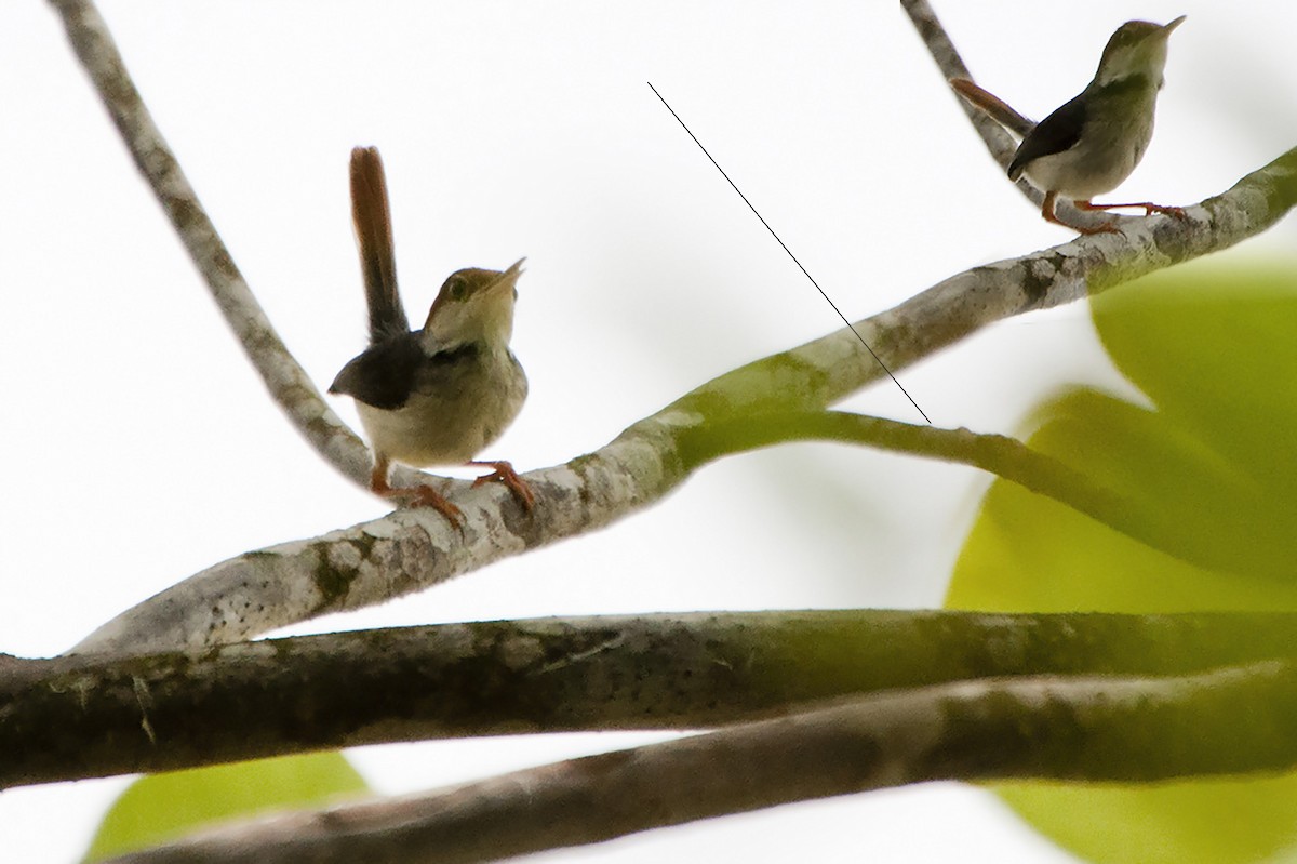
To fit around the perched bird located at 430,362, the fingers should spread 47 mm.
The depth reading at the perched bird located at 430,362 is 452 mm.
